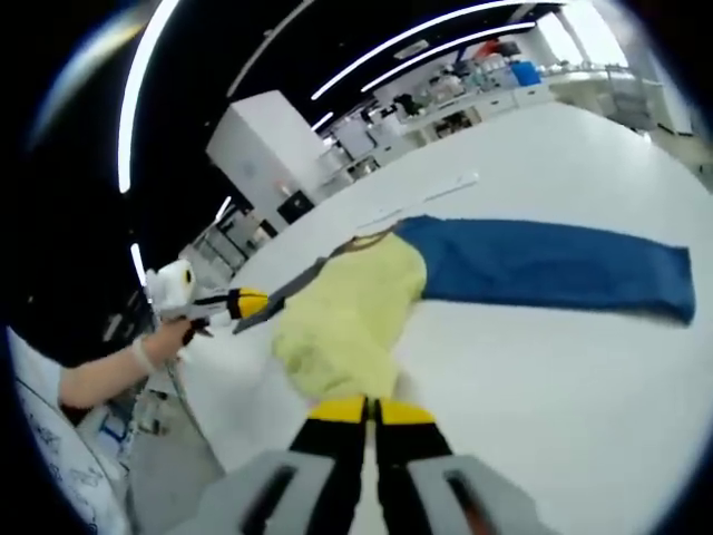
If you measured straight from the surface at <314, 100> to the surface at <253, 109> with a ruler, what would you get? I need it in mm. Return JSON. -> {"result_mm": 2751}
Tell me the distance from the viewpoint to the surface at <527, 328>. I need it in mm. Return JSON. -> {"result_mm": 148}
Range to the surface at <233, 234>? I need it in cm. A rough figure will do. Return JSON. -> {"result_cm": 493}
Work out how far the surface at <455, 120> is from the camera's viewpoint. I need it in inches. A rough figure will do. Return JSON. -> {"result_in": 139}
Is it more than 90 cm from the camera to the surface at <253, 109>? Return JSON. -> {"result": true}
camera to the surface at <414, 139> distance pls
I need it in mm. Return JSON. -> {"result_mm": 2201}
